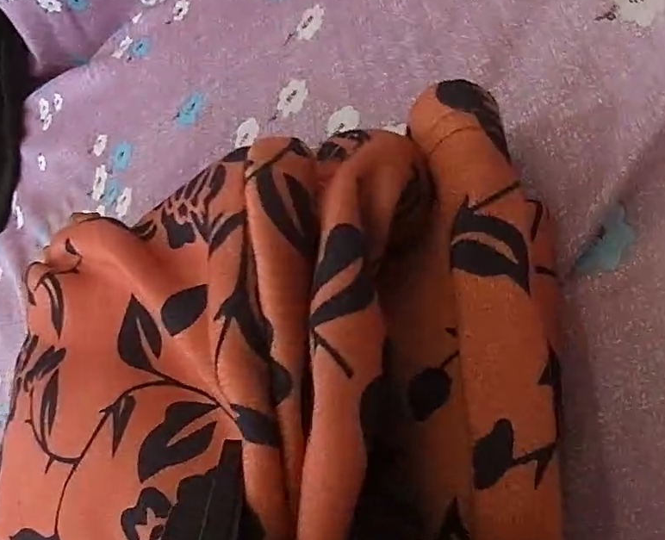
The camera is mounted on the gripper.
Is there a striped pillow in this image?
No
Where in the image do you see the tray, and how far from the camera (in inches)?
No tray visible
